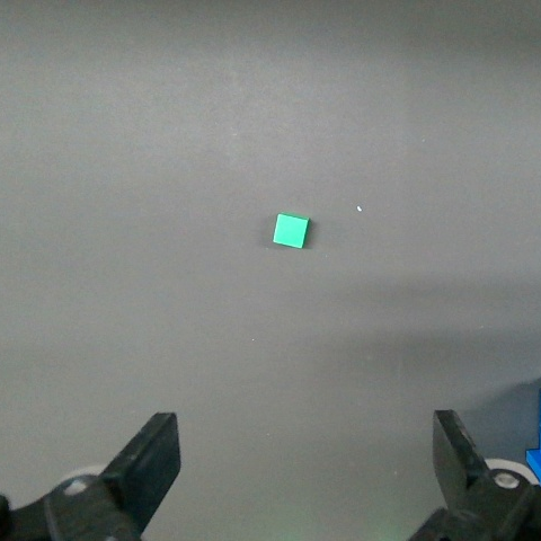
1. tcp to the green cube at pixel x=290, y=233 along the approach axis, how far
Answer in a sentence.
The remaining forward travel before the fingers are even with the green cube at pixel x=290, y=233 is 38.4 cm.
2. to reach the green cube at pixel x=290, y=233 do the jaws go right?
No
